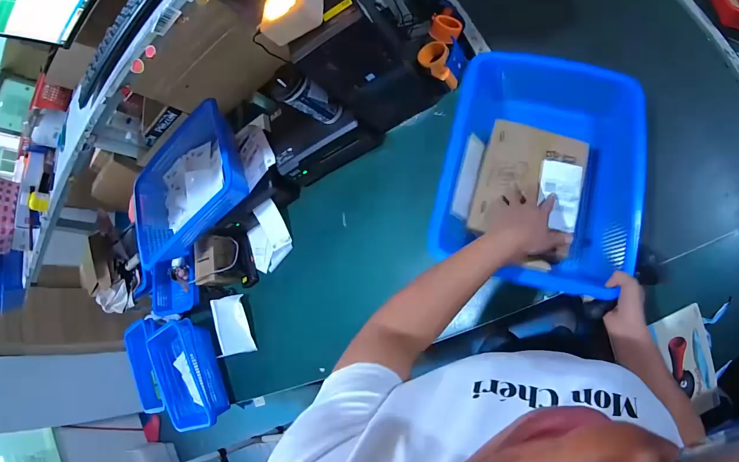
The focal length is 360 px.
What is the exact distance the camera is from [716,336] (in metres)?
0.451

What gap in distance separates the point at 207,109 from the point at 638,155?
1.102 m

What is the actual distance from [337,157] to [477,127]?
0.367 m

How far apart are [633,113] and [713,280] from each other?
0.364 meters

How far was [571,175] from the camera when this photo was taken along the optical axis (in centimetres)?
58.6

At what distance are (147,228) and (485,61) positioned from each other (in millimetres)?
1071

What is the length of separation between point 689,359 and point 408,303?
1.865ft

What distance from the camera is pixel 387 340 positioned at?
41.4 centimetres

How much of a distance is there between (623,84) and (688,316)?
464 mm

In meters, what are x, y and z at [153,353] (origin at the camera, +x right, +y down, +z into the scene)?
(-0.806, 0.415, 1.101)

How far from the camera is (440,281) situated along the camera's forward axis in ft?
1.499

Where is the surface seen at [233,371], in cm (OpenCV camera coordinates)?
(-45.2, 43.8, 105.4)

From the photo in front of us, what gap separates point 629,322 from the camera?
415mm

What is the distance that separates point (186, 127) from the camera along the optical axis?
1003 millimetres

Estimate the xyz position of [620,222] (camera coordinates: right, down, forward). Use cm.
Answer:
(43.6, -2.7, 52.6)

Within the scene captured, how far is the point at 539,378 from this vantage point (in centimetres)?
27.4

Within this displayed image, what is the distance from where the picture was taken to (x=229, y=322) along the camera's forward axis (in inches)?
40.54

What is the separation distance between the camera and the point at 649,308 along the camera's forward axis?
0.489 metres
